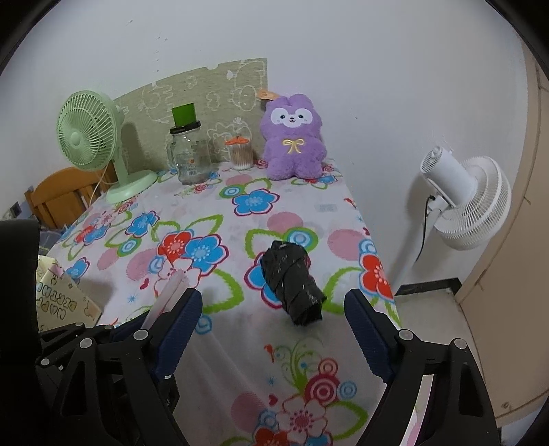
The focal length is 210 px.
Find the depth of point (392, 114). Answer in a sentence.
It's 44 cm away.
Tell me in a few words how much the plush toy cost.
Can't tell from the photo.
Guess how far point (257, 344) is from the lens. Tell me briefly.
18 cm from the camera.
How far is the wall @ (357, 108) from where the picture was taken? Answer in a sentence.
I'd say 45 cm.
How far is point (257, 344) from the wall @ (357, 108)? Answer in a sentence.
They're about 57 cm apart.
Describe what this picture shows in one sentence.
A black gripper is over a table with a flowery tablecloth that holds a dark, ridged object, a fan, a clear jar and a plush toy, with a white fan standing beside the table.
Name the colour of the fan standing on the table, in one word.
Green
